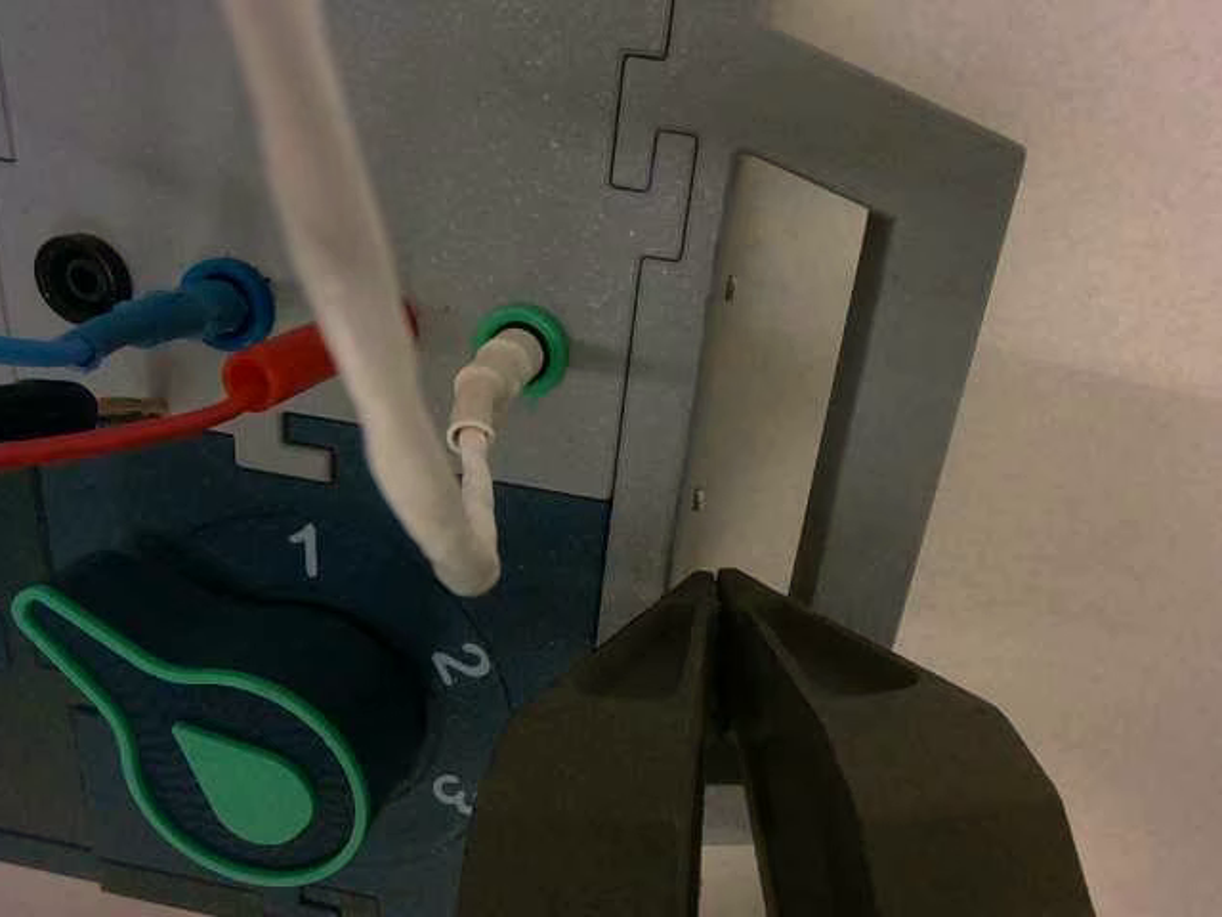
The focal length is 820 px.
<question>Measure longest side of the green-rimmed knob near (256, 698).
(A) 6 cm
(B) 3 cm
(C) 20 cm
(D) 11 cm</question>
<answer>(A)</answer>
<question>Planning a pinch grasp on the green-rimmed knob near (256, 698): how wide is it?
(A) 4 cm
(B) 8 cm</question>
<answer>(A)</answer>
